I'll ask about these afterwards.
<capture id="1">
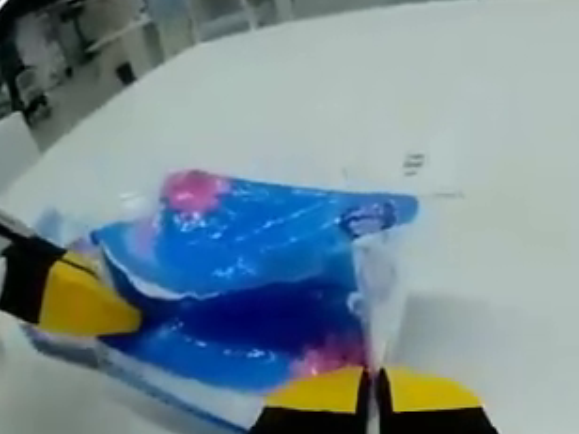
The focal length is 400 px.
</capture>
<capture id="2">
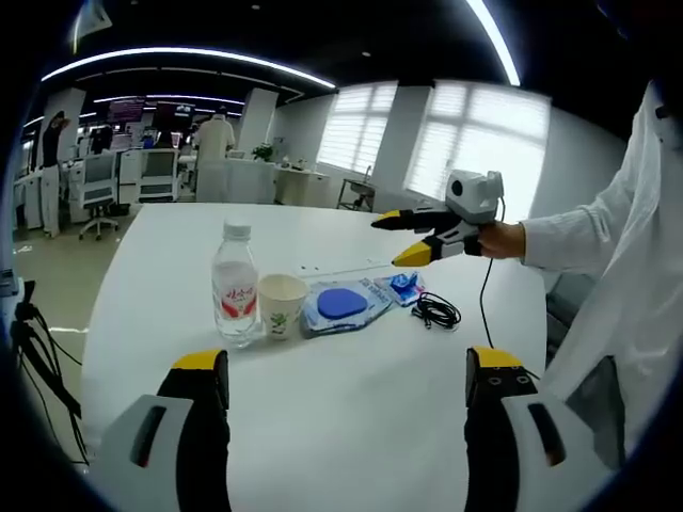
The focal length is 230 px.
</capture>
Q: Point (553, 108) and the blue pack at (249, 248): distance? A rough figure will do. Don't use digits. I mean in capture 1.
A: Twenty-seven centimetres
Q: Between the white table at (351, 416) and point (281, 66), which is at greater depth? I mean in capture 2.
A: Point (281, 66)
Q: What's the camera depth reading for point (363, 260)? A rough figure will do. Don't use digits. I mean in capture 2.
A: Sixty-eight centimetres
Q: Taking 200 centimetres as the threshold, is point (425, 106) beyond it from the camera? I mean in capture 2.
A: Yep
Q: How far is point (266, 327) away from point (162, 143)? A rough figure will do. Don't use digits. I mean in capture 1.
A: Thirty-seven centimetres
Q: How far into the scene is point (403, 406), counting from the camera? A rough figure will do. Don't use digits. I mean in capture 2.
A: Twenty-five centimetres
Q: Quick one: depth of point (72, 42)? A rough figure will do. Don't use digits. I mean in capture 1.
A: Four hundred thirty centimetres
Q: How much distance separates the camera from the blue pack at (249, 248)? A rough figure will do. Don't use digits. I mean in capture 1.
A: Sixteen centimetres
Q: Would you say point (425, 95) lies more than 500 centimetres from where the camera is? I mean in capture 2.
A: Nope
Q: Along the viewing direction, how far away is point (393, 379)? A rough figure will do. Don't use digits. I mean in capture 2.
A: Twenty-nine centimetres
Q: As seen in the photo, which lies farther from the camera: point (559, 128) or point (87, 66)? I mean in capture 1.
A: Point (87, 66)
